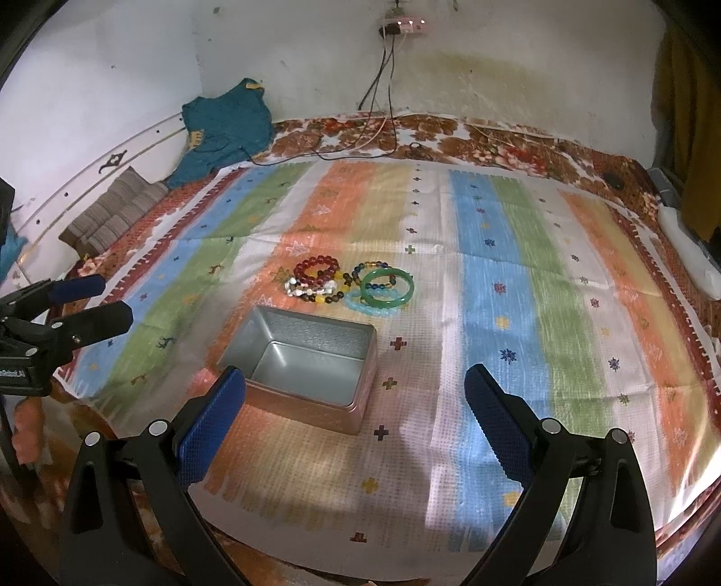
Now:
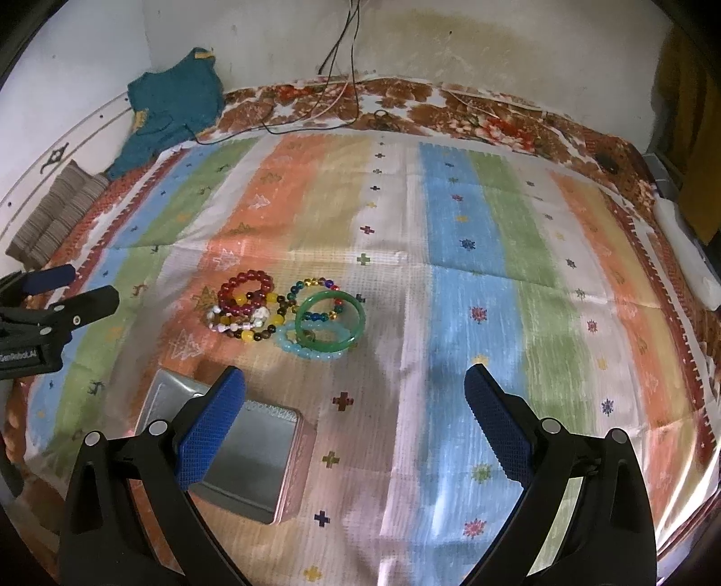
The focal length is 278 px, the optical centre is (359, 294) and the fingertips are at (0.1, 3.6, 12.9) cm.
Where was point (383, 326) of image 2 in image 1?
[427, 294]
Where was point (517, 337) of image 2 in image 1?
[531, 307]
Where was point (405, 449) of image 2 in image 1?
[448, 375]
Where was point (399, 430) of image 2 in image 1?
[443, 362]
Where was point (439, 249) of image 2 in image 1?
[468, 246]
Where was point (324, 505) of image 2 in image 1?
[384, 418]
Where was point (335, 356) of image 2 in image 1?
[392, 312]
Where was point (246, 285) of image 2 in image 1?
[316, 266]
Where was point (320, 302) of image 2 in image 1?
[378, 277]
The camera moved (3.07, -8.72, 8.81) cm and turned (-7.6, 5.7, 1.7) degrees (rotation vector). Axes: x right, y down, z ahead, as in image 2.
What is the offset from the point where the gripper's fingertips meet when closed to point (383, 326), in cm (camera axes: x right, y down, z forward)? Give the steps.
Same point in image 1: (427, 294)
Lens distortion: small
Corrected for the turn = (427, 294) rotated by (7.6, -5.7, -1.7) degrees = (398, 256)
Parallax in y = 256 − 326 = -70 px
Pixels from centre = 256 − 294 = -38 px
Depth = (focal length × move down − pixels from centre × move ahead) / parallax = (278 × (-8.72) − (-38) × 8.81) / (-70) = (-2424.16 − (-334.78)) / (-70) = -2089.38 / (-70) = 29.8 cm
Right of the camera = (x − centre x) × depth / focal length = (383 − 359) × 29.8 / 278 = 2.6 cm
Down from the camera = (y − centre y) × depth / focal length = (326 − 294) × 29.8 / 278 = 3.4 cm
Offset = (right, down, depth) − fingertips = (2.6, 3.4, 29.8) − (0.1, 3.6, 12.9) = (2.5, -0.2, 16.9) cm
Between the fingers? no
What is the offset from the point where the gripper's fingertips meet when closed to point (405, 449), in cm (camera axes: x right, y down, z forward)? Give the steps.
Same point in image 1: (448, 375)
Lens distortion: too large to triangulate
Estimated depth ≈ 21.3 cm
Right of the camera ≈ 4.0 cm
Down from the camera ≈ 13.5 cm
Offset = (right, down, depth) − fingertips = (4.0, 13.5, 21.3) − (0.1, 3.6, 12.9) = (3.9, 9.9, 8.4) cm
Between the fingers? no
